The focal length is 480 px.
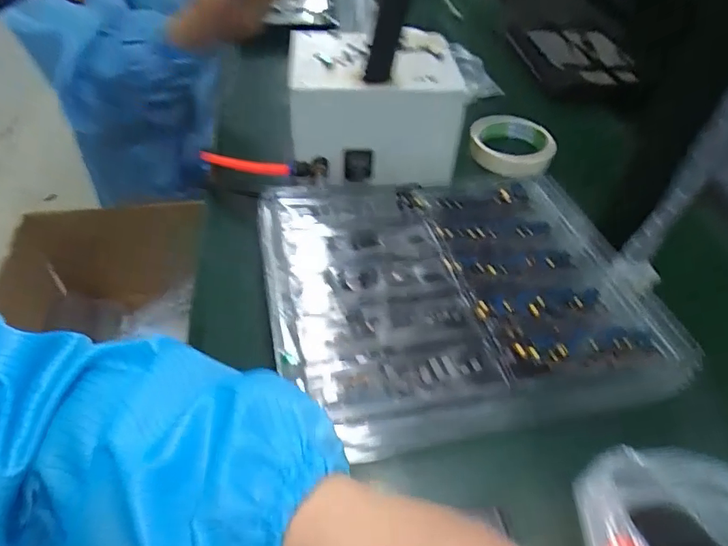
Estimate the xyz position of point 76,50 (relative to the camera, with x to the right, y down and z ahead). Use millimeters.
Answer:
(-365, -282, 608)

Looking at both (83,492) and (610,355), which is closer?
(83,492)

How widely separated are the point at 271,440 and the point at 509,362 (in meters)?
0.168

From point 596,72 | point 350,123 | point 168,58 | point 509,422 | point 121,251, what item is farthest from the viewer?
point 121,251

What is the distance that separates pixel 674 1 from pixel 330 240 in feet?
3.123

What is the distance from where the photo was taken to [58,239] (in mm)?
719

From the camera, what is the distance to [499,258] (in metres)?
0.385

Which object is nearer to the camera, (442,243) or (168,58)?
(442,243)

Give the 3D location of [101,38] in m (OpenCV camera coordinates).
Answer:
(-0.326, -0.291, 0.595)

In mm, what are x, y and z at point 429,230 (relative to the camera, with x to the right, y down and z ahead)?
(54, -35, 399)

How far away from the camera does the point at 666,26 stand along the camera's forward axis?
91.6 cm

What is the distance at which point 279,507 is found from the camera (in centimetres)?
20.7

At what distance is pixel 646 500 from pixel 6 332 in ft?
1.141

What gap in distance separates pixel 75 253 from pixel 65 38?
30.1 cm

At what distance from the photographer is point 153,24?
603 mm

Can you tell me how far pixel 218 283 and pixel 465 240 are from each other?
46.8 cm

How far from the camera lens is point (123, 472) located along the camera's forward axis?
0.211m

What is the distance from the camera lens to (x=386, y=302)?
1.125 ft

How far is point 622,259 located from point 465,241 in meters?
0.126

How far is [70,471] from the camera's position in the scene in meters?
0.245

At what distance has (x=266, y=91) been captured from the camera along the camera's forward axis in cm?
68.0

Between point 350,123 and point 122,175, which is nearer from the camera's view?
point 350,123

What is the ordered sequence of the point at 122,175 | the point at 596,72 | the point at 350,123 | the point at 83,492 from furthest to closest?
1. the point at 122,175
2. the point at 596,72
3. the point at 350,123
4. the point at 83,492
